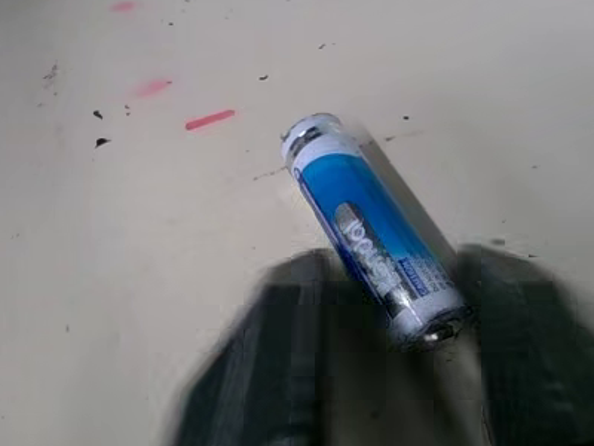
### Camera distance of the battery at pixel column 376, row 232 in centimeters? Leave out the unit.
9

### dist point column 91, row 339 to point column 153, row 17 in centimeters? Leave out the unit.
9

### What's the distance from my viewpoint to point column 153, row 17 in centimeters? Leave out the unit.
15

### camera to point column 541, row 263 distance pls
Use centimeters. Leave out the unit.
10

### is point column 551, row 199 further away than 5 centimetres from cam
yes

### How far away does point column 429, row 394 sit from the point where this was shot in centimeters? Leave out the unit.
9

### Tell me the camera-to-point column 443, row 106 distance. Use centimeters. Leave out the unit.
12

